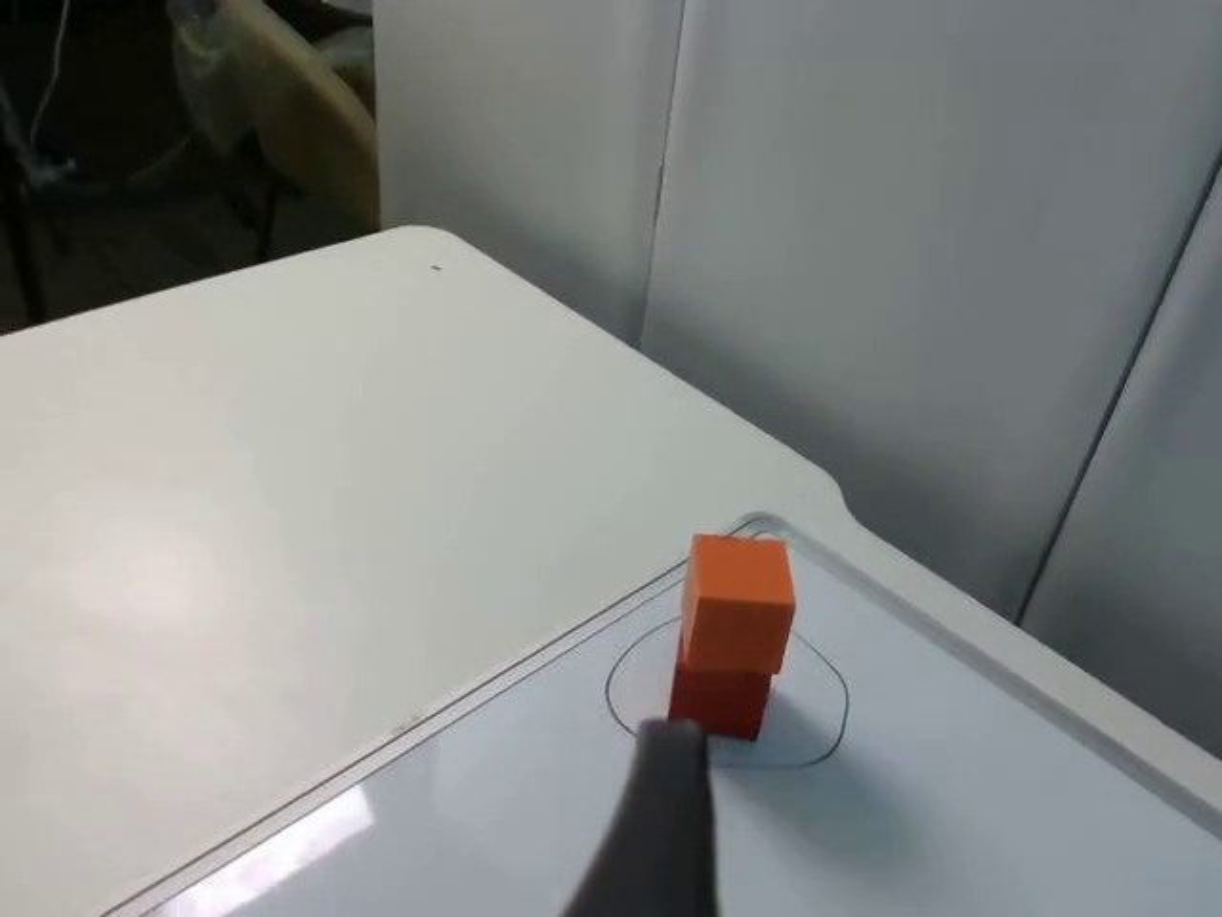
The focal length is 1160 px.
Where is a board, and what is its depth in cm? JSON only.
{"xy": [905, 784], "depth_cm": 61.8}
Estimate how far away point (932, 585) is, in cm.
75.4
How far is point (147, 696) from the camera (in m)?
0.610
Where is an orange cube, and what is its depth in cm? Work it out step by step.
Location: (739, 583)
Endpoints: (732, 671), (744, 540)
Span in the image = sqrt((744 - 732)**2 + (671 - 540)**2) = 132 px
True span ~ 6.7 cm
Distance from the camera = focal length * true span / span in the image = 1160 * 6.7 / 132 = 58.9 cm
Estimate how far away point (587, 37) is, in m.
0.915
